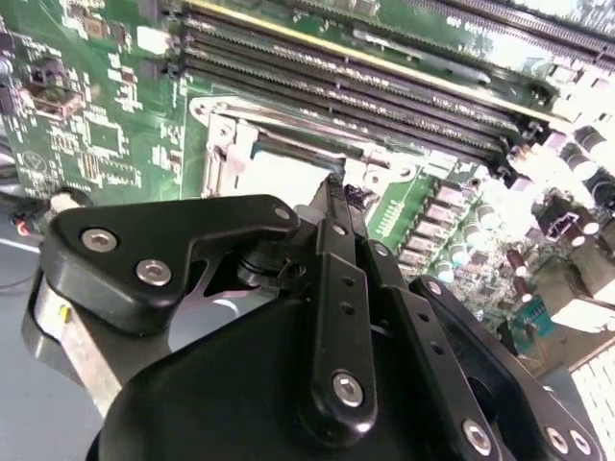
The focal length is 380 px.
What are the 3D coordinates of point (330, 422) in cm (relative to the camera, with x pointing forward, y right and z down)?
(5.8, 0.4, 2.9)

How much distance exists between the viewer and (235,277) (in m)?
0.11

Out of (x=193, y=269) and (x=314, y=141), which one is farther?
(x=314, y=141)

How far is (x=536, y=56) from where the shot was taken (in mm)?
134

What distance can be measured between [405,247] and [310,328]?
12.8 centimetres

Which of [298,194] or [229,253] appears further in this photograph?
[298,194]

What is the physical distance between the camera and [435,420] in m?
0.07

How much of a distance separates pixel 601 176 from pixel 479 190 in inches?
1.87

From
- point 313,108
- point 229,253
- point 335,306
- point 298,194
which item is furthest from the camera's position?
point 298,194

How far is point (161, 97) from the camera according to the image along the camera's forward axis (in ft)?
0.54

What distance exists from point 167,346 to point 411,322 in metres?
0.05

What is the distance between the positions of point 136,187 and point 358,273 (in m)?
0.15

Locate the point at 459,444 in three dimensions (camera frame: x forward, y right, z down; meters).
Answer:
(0.061, 0.025, 0.035)

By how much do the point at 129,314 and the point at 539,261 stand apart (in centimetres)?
19.8

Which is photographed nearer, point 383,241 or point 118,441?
point 118,441

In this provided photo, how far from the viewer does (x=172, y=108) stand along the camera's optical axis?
16.6 centimetres

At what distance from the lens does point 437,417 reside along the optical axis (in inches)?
2.60

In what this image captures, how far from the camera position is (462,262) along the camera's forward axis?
0.19 metres

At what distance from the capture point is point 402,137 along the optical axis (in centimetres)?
15.9

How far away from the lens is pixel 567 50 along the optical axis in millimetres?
124

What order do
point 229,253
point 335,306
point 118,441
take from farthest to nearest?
point 229,253 > point 335,306 > point 118,441

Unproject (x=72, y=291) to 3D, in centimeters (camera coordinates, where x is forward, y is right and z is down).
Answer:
(6.9, -4.3, 1.1)

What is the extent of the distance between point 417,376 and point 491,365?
0.03 m
